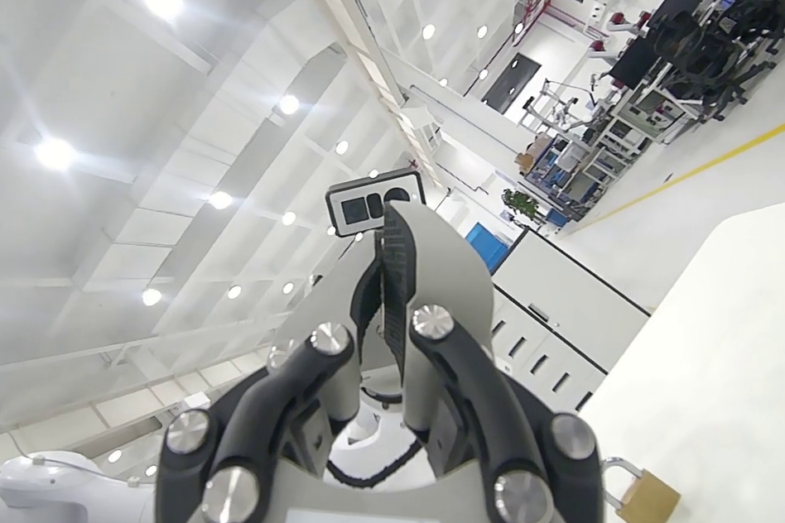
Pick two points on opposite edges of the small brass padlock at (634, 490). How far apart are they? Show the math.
Actual span ≈ 4.4 cm
Edge pixels: (618, 515), (648, 472)
Span in the image = √((648 - 618)² + (515 - 472)²) = 52 px
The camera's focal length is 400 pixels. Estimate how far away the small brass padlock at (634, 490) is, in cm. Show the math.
Distance from the camera = focal length × actual span / span in the image = 400 × 4.4 / 52 = 33.8 cm
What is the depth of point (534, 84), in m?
5.505
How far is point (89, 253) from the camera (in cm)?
319.1
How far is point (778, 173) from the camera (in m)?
1.932
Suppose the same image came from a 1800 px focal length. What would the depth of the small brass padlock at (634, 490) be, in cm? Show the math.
Distance from the camera = focal length × actual span / span in the image = 1800 × 4.4 / 52 = 152.3 cm
